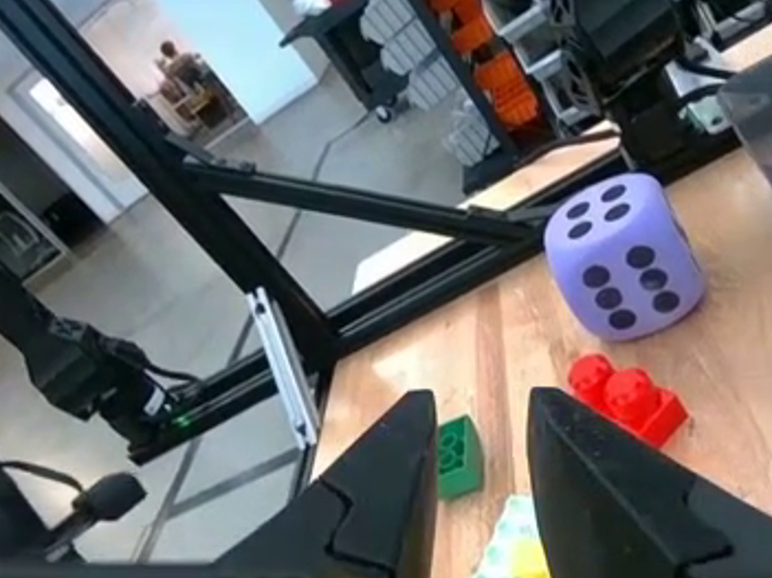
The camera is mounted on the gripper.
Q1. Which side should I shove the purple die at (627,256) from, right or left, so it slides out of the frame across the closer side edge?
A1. left

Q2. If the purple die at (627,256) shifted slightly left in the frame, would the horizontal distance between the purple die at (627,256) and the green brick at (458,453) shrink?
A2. yes

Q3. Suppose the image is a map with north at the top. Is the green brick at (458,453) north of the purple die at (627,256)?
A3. no

